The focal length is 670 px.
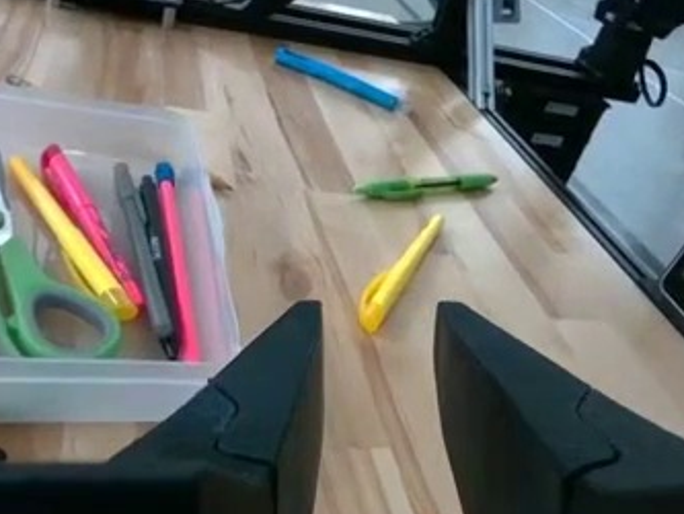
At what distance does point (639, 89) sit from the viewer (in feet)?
2.83

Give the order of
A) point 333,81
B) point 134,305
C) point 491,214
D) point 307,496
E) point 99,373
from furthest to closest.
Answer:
1. point 333,81
2. point 491,214
3. point 134,305
4. point 99,373
5. point 307,496

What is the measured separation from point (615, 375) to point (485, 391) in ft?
1.07

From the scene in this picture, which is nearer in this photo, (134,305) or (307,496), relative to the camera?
(307,496)

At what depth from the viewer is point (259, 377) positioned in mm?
78

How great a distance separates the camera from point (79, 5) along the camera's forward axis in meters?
0.61

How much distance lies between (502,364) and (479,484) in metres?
0.02

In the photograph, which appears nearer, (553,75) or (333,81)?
(333,81)

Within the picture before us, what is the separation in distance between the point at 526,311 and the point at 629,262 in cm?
13.2

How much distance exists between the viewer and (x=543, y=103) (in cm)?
81.3

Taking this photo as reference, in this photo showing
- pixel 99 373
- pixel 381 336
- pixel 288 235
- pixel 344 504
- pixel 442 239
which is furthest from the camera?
pixel 442 239

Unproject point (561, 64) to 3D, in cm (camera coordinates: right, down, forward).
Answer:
(28.0, -24.6, 84.2)

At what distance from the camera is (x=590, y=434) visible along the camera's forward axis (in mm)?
65

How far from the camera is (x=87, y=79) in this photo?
49.4 cm

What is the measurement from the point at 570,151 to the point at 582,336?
1.714 ft

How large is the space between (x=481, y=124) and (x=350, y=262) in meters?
0.31

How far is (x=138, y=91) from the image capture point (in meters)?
0.50

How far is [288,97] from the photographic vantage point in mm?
565

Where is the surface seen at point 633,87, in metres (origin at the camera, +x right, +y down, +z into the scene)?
(0.378, -0.220, 0.858)

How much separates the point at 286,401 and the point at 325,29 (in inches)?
26.88

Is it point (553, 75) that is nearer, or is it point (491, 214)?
point (491, 214)

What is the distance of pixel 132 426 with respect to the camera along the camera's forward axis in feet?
0.85

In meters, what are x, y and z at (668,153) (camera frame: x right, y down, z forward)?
(1.673, -0.534, 3.409)
